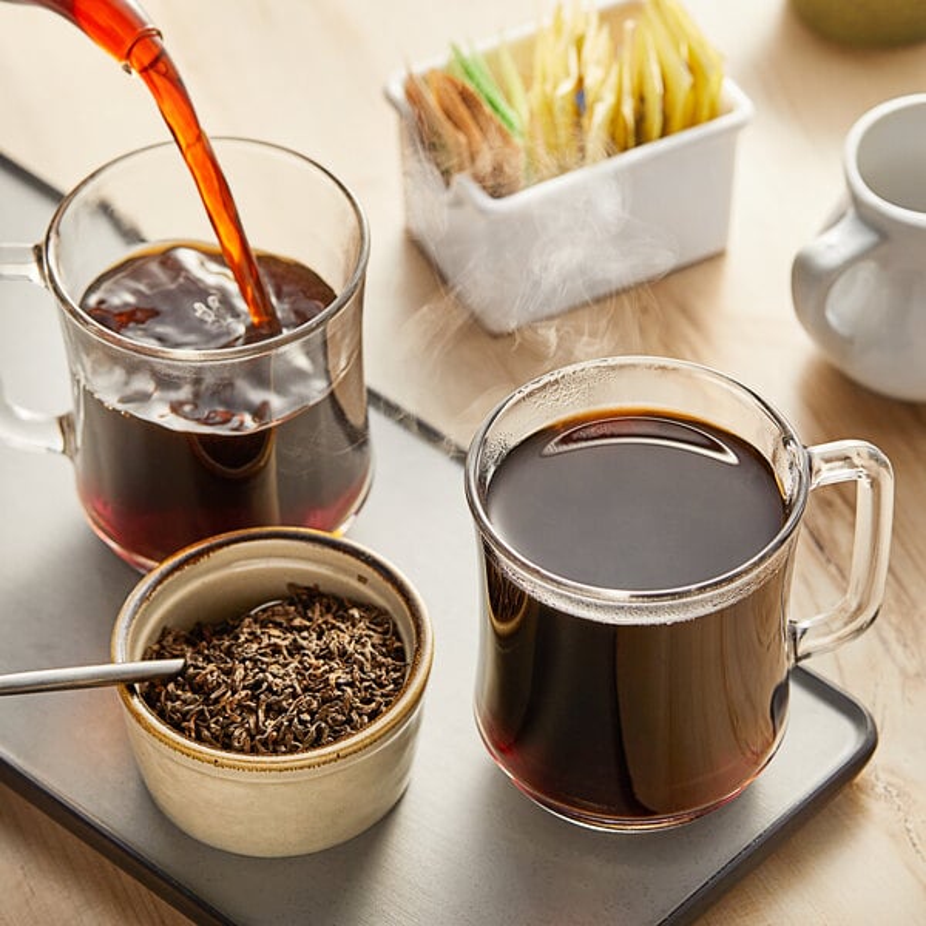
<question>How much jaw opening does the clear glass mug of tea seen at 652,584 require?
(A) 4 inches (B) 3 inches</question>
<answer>A</answer>
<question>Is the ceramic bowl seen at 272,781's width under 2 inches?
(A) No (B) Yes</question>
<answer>A</answer>
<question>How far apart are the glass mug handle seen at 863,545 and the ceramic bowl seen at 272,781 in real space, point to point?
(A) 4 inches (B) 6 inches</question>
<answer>B</answer>
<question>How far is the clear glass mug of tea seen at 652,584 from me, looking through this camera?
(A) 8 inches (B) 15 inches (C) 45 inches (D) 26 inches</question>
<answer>D</answer>
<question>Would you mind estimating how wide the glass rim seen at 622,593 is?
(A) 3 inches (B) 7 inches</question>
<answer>A</answer>
